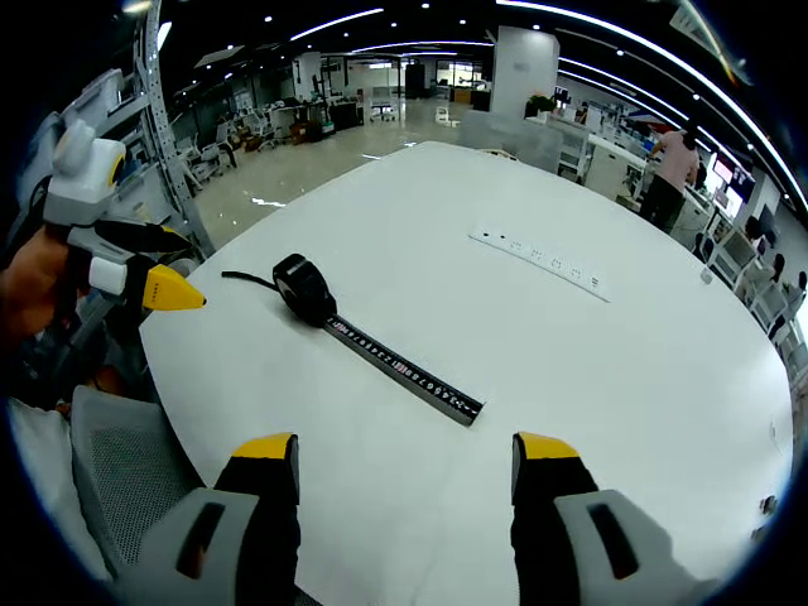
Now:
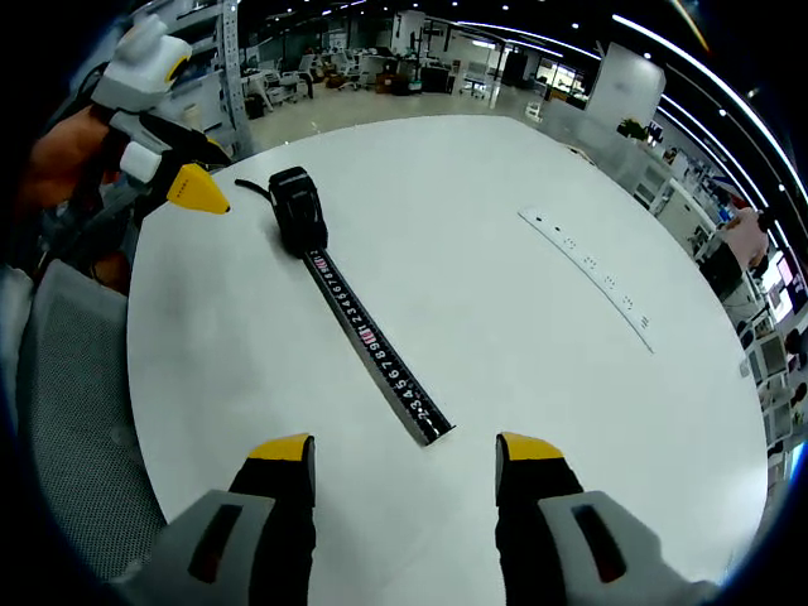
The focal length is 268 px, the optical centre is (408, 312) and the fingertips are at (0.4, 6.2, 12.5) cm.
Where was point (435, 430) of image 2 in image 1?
[472, 411]
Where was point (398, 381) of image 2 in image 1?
[435, 390]
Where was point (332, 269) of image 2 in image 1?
[351, 328]
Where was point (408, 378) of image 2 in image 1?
[440, 384]
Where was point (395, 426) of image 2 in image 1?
[441, 420]
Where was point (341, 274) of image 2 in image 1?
[360, 330]
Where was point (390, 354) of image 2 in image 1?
[422, 373]
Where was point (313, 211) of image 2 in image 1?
[322, 289]
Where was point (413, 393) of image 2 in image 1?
[448, 393]
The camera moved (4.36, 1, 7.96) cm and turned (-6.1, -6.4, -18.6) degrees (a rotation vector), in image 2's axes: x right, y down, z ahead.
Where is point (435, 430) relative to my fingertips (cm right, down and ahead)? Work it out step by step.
Match in image 1: (472, 411)
Lens distortion: small
Corrected for the turn = (472, 411) rotated by (6.1, 6.4, 18.6) degrees = (471, 402)
Disparity in x = 471 - 435 = 36 px
Pixels from centre = 471 - 408 = 63 px
Depth = (focal length * move right - pixels from centre * move ahead) / disparity = (268 * 4.36 - 63 * 7.96) / 36 = (1168.48 - 501.48) / 36 = 667 / 36 = 18.5 cm
Right of the camera ~ 2.0 cm
Down from the camera ~ 8.8 cm
From the fingertips = (right, down, depth) - fingertips = (2.0, 8.8, 18.5) - (0.4, 6.2, 12.5) = (1.6, 2.6, 6.0) cm
Between the fingers? no
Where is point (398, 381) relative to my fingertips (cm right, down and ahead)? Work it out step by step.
Match in image 1: (435, 390)
Lens distortion: small
Corrected for the turn = (435, 390) rotated by (6.1, 6.4, 18.6) degrees = (442, 370)
Disparity in x = 442 - 398 = 44 px
Pixels from centre = 442 - 408 = 34 px
Depth = (focal length * move right - pixels from centre * move ahead) / disparity = (268 * 4.36 - 34 * 7.96) / 44 = (1168.48 - 270.64) / 44 = 897.84 / 44 = 20.4 cm
Right of the camera ~ -0.8 cm
Down from the camera ~ 5.4 cm
From the fingertips = (right, down, depth) - fingertips = (-0.8, 5.4, 20.4) - (0.4, 6.2, 12.5) = (-1.2, -0.8, 7.9) cm
Between the fingers? no
